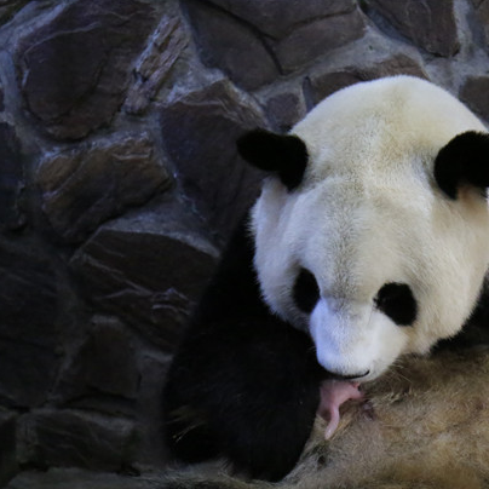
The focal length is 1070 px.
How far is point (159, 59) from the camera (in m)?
3.357
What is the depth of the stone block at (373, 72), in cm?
328.5
